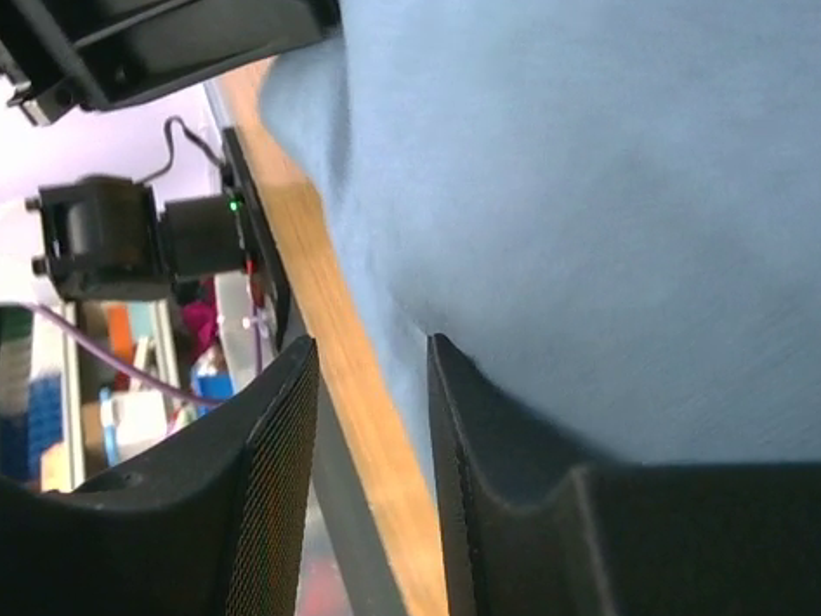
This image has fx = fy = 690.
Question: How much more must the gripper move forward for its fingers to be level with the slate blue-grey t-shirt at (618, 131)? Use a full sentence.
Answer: In the pointing direction, the distance still to close between the jaws and the slate blue-grey t-shirt is 0.5 centimeters.

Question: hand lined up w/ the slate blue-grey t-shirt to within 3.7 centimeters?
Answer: no

